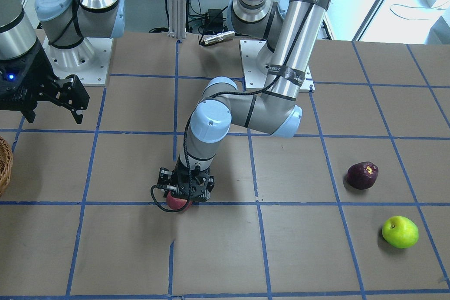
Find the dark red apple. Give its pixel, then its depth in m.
(360, 176), 0.850 m
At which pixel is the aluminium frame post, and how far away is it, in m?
(176, 9), 1.090 m
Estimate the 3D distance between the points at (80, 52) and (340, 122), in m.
0.920
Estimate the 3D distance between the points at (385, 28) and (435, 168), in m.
2.163
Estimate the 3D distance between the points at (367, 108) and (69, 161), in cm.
100.9
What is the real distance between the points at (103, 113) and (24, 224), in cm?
40.5
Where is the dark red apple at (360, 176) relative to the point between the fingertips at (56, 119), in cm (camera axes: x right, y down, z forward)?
72.9, 12.4, 27.2
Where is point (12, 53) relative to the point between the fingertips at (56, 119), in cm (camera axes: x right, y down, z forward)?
2.1, -6.7, -16.9
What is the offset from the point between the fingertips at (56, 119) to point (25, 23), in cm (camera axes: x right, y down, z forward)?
3.9, -10.6, -17.2
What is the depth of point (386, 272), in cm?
78.9
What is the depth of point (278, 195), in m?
0.879
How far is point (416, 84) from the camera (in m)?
1.131
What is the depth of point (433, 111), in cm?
107.2
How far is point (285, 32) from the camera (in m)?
0.613
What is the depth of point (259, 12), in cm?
91.5
